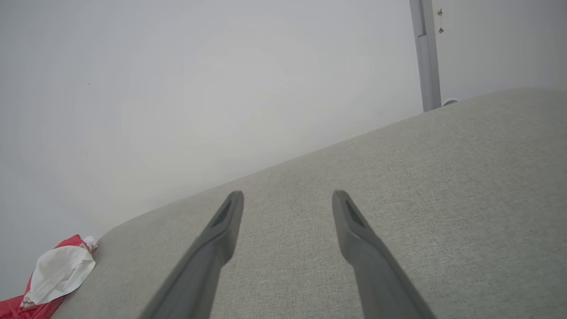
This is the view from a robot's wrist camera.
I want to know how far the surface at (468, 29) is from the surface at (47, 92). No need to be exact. roughly 108 centimeters
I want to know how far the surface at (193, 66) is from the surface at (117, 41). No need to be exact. roughly 18 centimeters
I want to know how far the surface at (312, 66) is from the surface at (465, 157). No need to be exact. roughly 36 centimeters
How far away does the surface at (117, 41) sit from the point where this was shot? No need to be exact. roughly 49 centimeters
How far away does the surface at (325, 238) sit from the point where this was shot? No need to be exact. roughly 25 centimeters
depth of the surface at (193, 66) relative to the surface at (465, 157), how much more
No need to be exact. roughly 26 centimeters
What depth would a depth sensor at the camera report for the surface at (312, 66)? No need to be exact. roughly 51 centimeters
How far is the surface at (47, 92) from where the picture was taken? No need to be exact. roughly 56 centimeters
